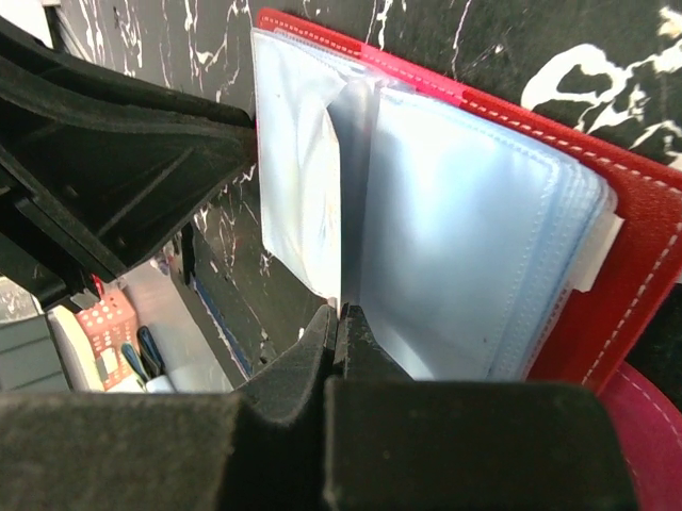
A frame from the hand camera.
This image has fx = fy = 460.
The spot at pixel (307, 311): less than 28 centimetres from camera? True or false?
True
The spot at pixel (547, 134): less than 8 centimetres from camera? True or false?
False
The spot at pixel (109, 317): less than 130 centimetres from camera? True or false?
True
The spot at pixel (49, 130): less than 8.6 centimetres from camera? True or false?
False
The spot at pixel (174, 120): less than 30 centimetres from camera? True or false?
True
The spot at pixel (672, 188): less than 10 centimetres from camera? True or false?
True
